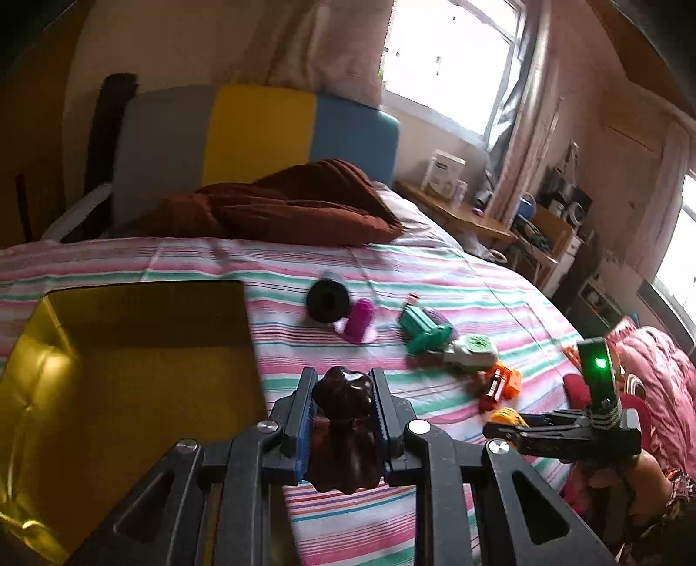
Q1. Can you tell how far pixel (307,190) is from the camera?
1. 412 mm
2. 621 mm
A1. 2.

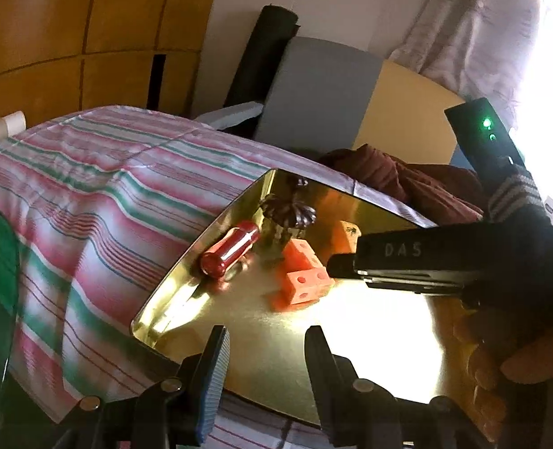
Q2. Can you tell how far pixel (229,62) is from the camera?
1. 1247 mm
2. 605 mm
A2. 1.

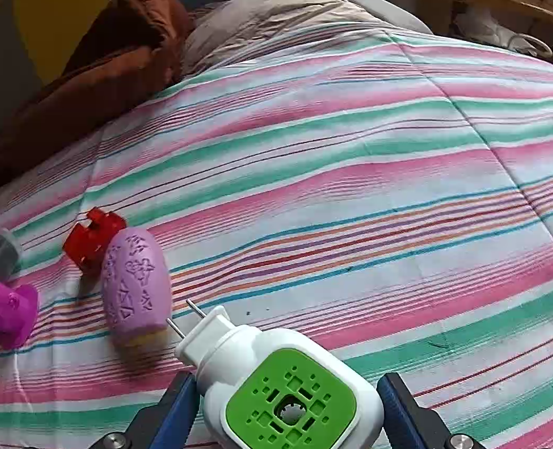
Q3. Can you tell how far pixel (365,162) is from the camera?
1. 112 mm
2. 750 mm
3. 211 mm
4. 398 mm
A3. 3.

